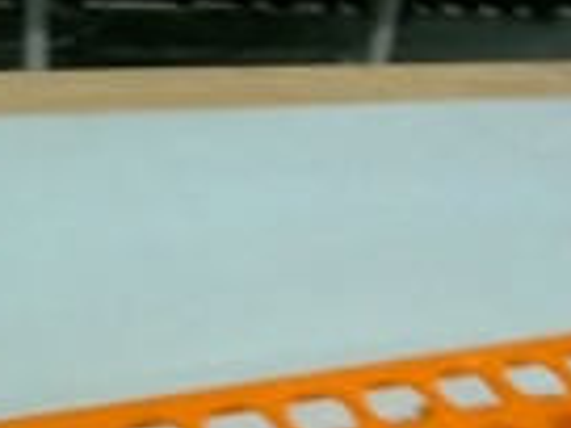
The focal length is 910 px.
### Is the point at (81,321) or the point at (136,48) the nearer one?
The point at (81,321)

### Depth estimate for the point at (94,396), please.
Around 30 cm

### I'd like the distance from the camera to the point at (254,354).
Around 33 cm

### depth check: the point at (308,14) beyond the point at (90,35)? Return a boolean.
True

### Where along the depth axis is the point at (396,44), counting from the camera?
Around 243 cm

